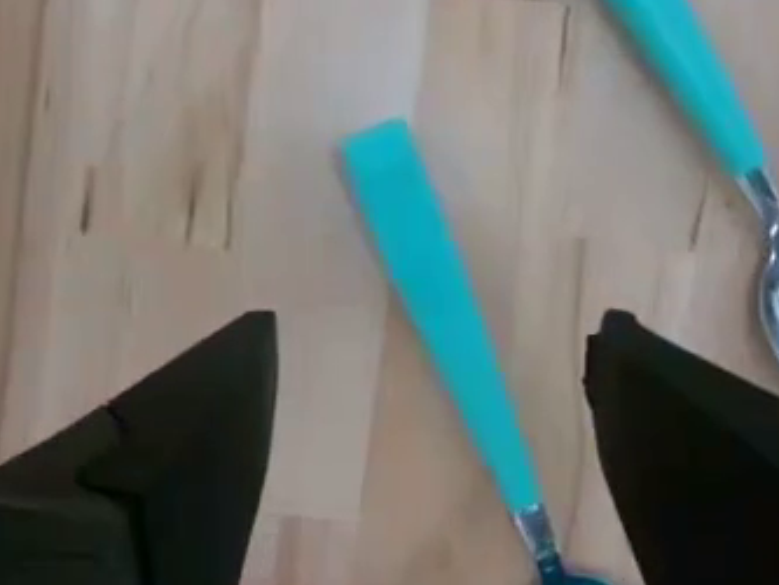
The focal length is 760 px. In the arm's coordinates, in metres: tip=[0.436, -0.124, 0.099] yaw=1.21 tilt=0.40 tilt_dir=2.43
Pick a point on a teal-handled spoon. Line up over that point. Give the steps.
Teal-handled spoon: pixel (422, 272)
Where the gripper would land: (333, 288)
Error right in the image ≈ 0.020 m
Error up in the image ≈ 0.006 m
Image right, in the arm's axes = (cos(yaw), sin(yaw)) = (cos(1.21), sin(1.21)) = (0.353, 0.936)
Image up, in the arm's axes = (-sin(yaw), cos(yaw)) = (-0.936, 0.353)
Move = error right * image right + error up * image up = 0.020 * (0.353, 0.936) + 0.006 * (-0.936, 0.353) = (0.001, 0.021) m
Goal = tip + move = (0.436, -0.124) + (0.001, 0.021) = (0.437, -0.103) m
Distance to move = sqrt(0.001^2 + 0.021^2) = 0.021 m
Lined up already (within 0.02 m)? 0.021 >= 0.02, so no
